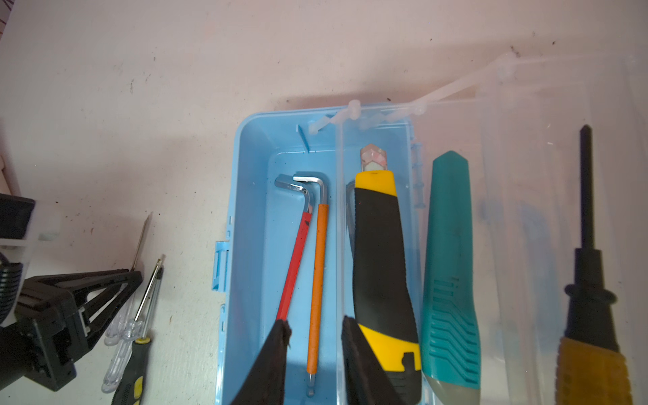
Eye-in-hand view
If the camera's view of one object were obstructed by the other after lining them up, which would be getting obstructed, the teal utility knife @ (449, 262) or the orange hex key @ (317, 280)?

the orange hex key

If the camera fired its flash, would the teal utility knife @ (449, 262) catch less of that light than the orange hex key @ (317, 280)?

no

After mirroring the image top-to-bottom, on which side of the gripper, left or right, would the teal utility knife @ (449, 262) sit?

right

